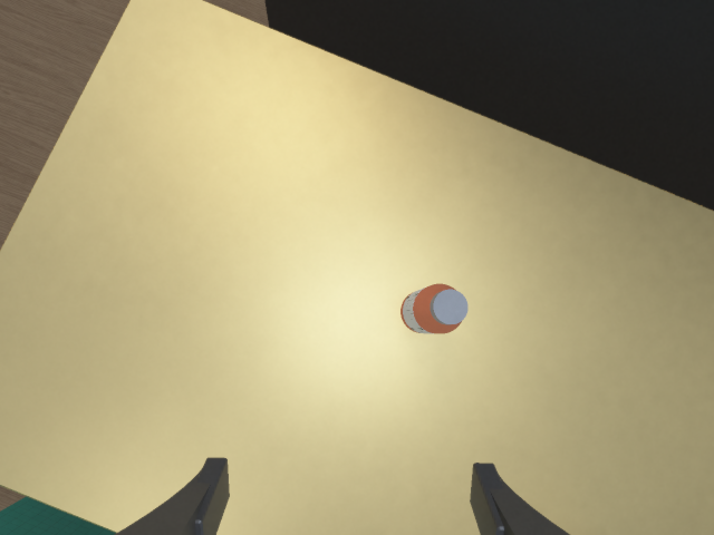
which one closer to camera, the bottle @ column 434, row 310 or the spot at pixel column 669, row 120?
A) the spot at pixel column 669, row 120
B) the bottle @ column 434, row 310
B)
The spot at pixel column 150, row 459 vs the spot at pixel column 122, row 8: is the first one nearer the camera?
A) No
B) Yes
B)
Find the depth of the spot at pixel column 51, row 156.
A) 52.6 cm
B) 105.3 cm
A)
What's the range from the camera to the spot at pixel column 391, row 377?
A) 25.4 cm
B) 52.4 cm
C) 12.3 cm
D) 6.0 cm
B)
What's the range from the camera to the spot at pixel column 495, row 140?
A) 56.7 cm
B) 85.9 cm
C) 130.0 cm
A)
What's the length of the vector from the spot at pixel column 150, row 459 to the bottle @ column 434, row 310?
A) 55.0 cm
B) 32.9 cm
B)
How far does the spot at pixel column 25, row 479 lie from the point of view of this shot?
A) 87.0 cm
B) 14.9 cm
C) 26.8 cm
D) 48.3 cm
D)
